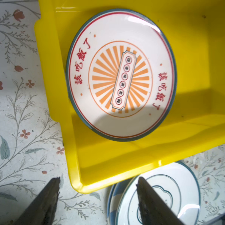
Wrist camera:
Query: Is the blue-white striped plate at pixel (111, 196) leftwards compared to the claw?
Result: No.
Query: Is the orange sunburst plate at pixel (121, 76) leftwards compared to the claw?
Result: No.
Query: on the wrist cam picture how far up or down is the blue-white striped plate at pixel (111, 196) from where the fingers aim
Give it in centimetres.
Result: 15.2cm down.
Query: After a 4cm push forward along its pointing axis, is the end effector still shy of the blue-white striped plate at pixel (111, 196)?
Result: Yes.
